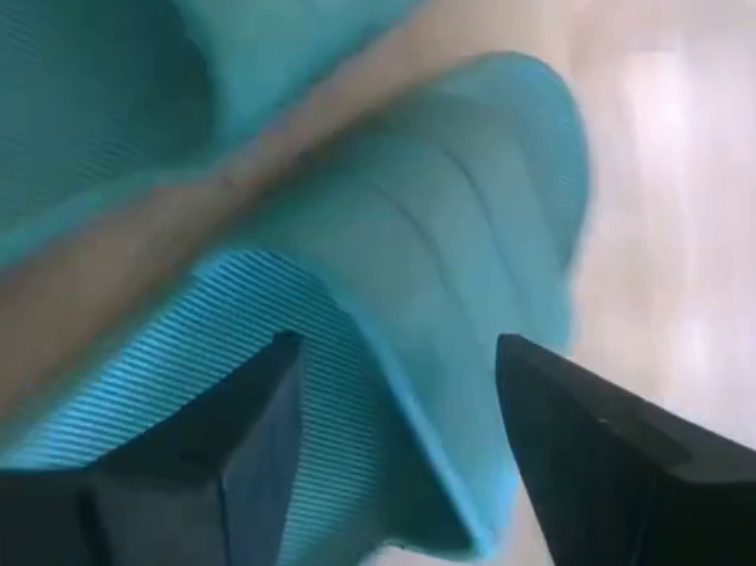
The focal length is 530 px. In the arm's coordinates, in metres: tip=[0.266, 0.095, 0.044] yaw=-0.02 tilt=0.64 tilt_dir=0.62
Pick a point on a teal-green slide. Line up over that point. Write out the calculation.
Teal-green slide: pixel (401, 260)
Going straight down, the gripper lands at: (280, 328)
Error right in the image ≈ 0.017 m
Error up in the image ≈ 0.020 m
Image right, in the arm's axes = (cos(yaw), sin(yaw)) = (cos(-0.02), sin(-0.02)) = (1.000, -0.020)
Image up, in the arm's axes = (-sin(yaw), cos(yaw)) = (0.020, 1.000)
Move = error right · image right + error up · image up = 0.017 · (1.000, -0.020) + 0.020 · (0.020, 1.000) = (0.017, 0.020) m
Goal = tip + move = (0.266, 0.095) + (0.017, 0.020) = (0.283, 0.115) m
Distance to move = √(0.017² + 0.020²) = 0.026 m
Lined up before the move (within 0.02 m)? 0.026 ≥ 0.02, so no
